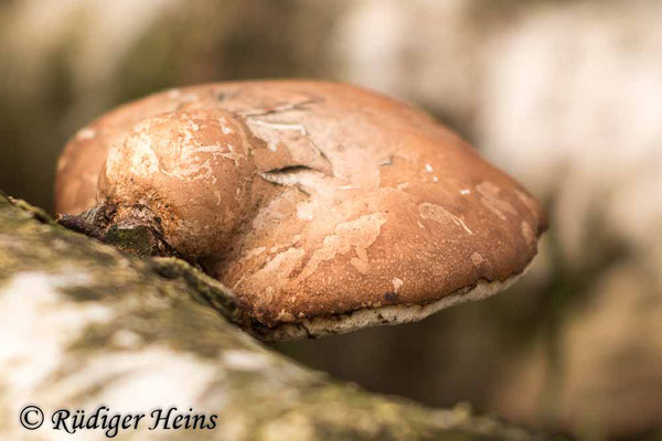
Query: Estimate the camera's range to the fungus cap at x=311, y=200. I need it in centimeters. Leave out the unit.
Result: 25.6
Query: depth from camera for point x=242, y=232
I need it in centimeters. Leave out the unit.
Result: 25.4
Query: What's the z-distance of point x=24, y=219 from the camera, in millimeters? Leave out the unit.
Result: 220
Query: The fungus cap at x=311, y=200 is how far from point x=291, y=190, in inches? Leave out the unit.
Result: 0.2
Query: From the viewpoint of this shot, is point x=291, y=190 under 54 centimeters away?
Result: yes
